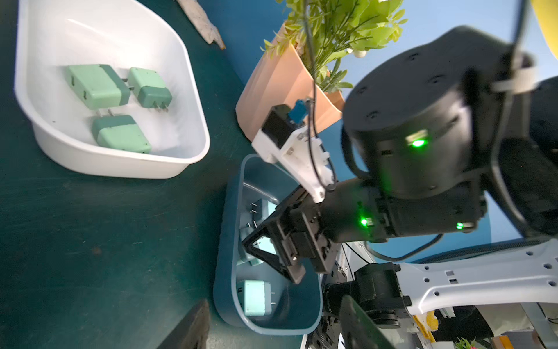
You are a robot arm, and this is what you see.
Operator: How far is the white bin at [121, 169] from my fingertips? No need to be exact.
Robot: 0.20 meters.
